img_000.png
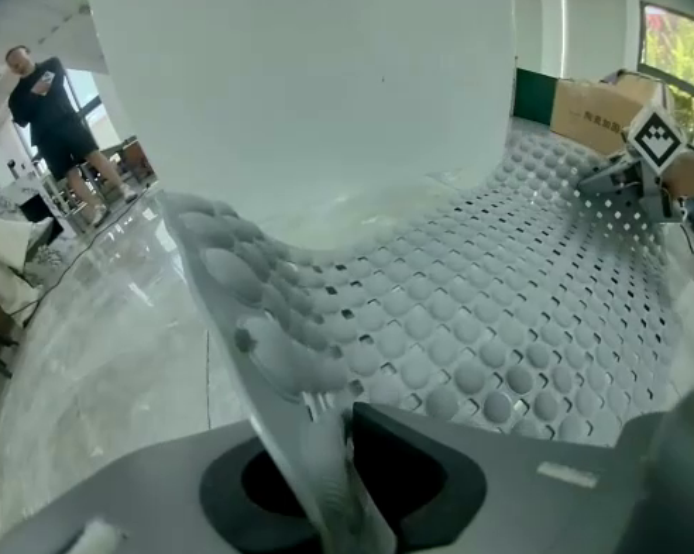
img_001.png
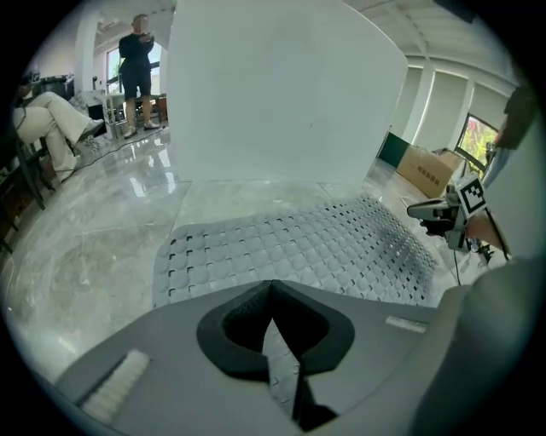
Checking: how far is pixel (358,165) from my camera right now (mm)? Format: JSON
{"value_mm": 423}

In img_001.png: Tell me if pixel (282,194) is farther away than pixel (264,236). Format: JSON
{"value": true}

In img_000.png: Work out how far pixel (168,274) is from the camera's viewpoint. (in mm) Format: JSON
{"value_mm": 271}

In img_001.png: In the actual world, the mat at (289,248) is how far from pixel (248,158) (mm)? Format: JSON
{"value_mm": 251}

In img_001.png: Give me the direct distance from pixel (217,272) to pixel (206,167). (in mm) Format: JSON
{"value_mm": 271}

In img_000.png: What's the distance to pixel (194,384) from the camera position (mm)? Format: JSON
{"value_mm": 144}

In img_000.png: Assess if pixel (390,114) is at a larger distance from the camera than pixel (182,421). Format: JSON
{"value": true}

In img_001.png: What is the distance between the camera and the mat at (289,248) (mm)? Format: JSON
{"value_mm": 212}

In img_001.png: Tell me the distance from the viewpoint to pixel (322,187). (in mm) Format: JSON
{"value_mm": 406}

